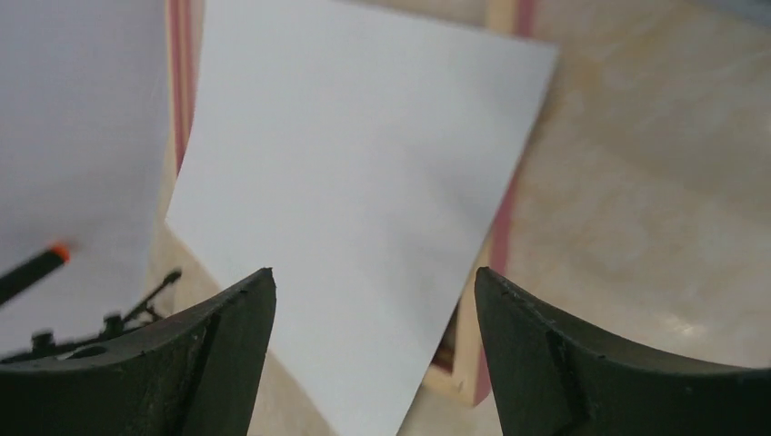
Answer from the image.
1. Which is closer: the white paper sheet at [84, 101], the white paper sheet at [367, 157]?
The white paper sheet at [367, 157].
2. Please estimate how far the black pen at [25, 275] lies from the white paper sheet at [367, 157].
0.559 metres.
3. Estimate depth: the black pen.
0.536 metres.
